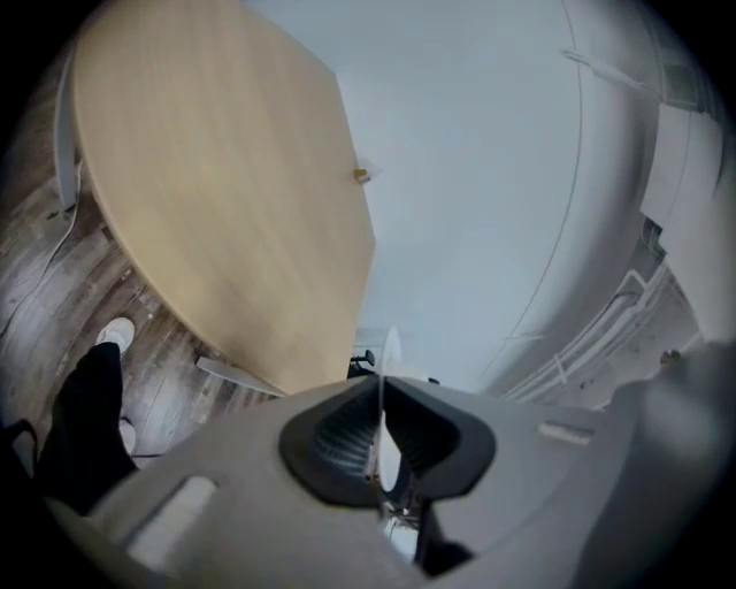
Of the spot at pixel [284, 299] and the spot at pixel [229, 189], nearest the camera position is the spot at pixel [229, 189].
The camera is separated from the spot at pixel [313, 375] by thirty-six centimetres.
The vector from the spot at pixel [284, 299] to the spot at pixel [231, 406] has a length of ninety-five centimetres.
Looking through the camera, the spot at pixel [316, 246] is about forty-one centimetres away.
In this photo, of the spot at pixel [231, 406] and the spot at pixel [274, 257], the one closer to the camera is the spot at pixel [274, 257].
